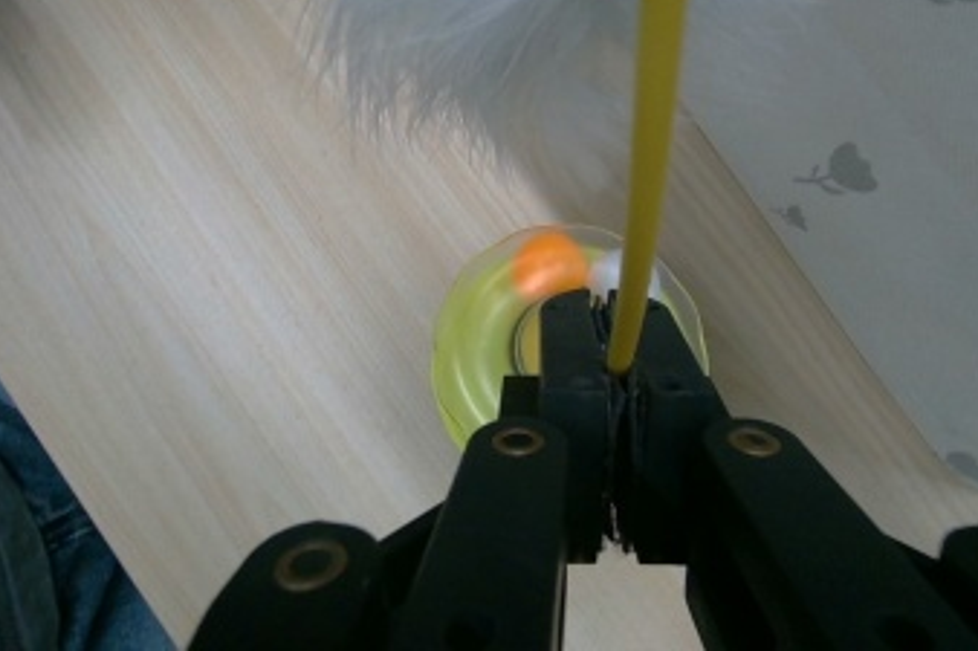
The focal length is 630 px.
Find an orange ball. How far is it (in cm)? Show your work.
Location: (551, 258)
Endpoints: (514, 274), (584, 254)
Span in the image = sqrt((584 - 514)**2 + (274 - 254)**2) = 73 px
Actual span ~ 1.9 cm
Depth = focal length * actual span / span in the image = 630 * 1.9 / 73 = 16.4 cm
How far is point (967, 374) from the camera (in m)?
0.220
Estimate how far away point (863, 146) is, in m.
0.195
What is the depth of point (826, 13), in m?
0.175
